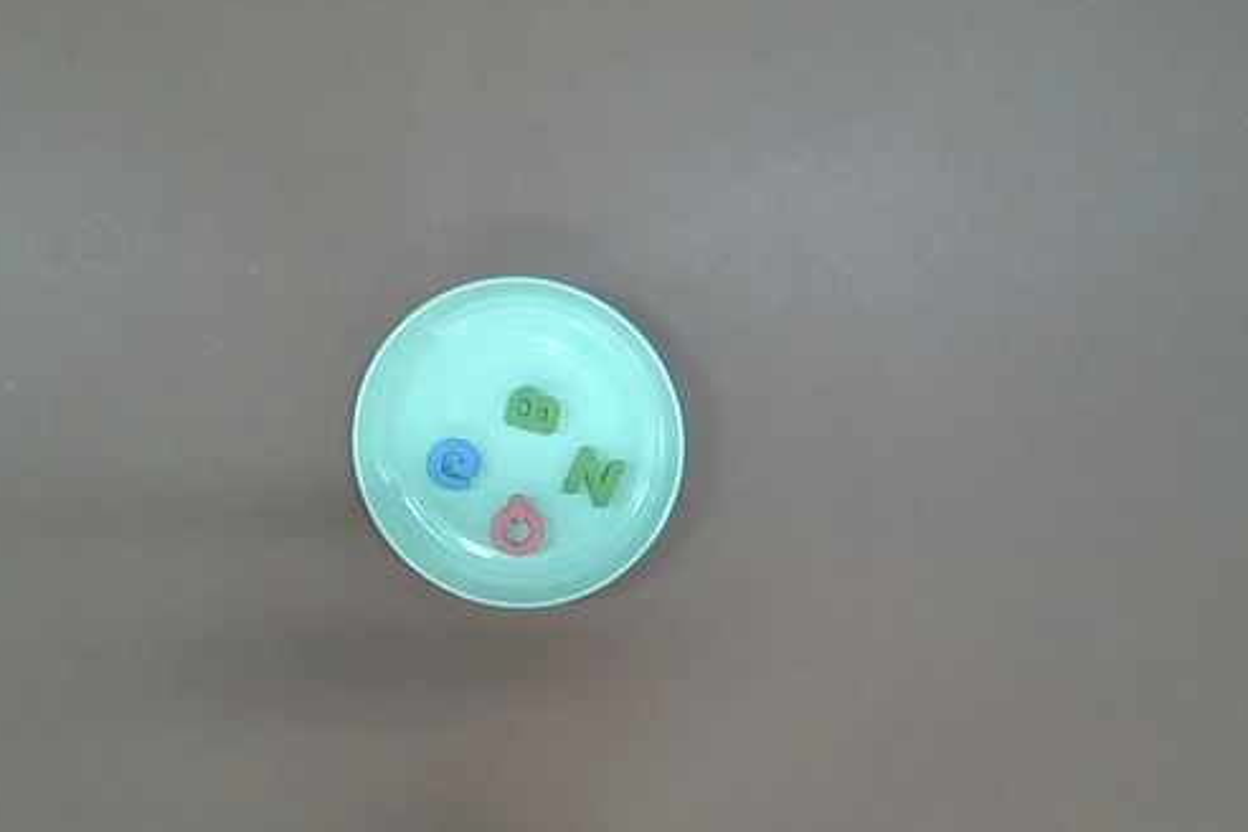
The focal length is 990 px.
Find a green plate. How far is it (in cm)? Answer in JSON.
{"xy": [518, 429], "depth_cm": 60.8}
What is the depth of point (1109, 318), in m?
0.590
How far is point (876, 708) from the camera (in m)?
0.641
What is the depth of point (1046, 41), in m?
0.561
